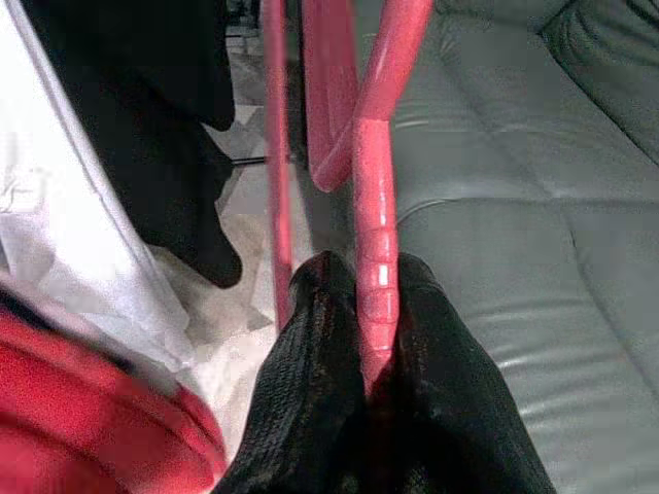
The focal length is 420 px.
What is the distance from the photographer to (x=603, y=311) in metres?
0.442

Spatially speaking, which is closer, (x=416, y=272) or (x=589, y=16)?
(x=416, y=272)

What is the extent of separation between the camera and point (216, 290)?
0.829m

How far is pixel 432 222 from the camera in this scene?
480mm

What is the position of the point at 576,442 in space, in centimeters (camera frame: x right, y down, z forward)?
(20.6, 16.8, 34.1)

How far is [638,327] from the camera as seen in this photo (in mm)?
435

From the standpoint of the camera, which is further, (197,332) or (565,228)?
(197,332)

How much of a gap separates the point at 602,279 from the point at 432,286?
49.1 cm

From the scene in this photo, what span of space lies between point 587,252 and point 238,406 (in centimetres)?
58.6

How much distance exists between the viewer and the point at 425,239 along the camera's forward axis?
47.1cm

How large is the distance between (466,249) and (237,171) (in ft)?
2.275

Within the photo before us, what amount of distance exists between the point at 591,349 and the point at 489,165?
253 mm

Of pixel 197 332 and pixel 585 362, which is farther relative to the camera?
pixel 197 332

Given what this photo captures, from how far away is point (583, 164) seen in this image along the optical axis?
588mm

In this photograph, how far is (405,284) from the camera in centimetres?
7.4

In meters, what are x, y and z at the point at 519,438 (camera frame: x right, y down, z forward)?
(0.026, 0.027, 0.056)

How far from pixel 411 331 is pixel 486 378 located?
0.041 feet

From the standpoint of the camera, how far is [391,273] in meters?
0.068

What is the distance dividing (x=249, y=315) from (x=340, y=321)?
772mm

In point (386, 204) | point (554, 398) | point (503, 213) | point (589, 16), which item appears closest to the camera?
point (386, 204)

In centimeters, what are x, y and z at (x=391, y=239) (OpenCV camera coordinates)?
(1.0, 0.0, 6.8)

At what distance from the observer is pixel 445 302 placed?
0.071 meters

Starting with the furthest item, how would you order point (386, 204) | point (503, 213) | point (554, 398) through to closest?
point (503, 213) → point (554, 398) → point (386, 204)
